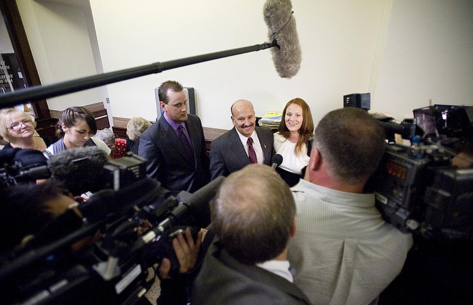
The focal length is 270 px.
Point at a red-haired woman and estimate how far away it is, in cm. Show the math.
Location: (294, 140)
Edges: (289, 185), (298, 97)
Size in pixels = √((298 − 289)² + (185 − 97)²) = 88 px
Physical size ≈ 55.0 cm
Depth = focal length × physical size / size in pixels = 270 × 55.0 / 88 = 168.8 cm
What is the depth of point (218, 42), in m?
2.059
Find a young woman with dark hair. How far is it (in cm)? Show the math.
Location: (76, 131)
Edges: (44, 150), (96, 126)
Size in pixels = √((96 − 44)² + (150 − 126)²) = 57 px
Physical size ≈ 31.7 cm
Depth = focal length × physical size / size in pixels = 270 × 31.7 / 57 = 150.2 cm
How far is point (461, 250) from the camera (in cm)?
80.2
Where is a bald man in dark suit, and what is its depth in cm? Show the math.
Location: (240, 143)
Edges: (213, 179), (255, 116)
Size in pixels = √((255 − 213)² + (179 − 116)²) = 76 px
Physical size ≈ 46.1 cm
Depth = focal length × physical size / size in pixels = 270 × 46.1 / 76 = 163.8 cm
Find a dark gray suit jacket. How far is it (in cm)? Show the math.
Location: (176, 156)
Edges: (152, 125), (199, 187)
Size in pixels = √((199 − 152)² + (187 − 125)²) = 78 px
Physical size ≈ 46.9 cm
Depth = focal length × physical size / size in pixels = 270 × 46.9 / 78 = 162.3 cm
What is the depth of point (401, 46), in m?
1.618
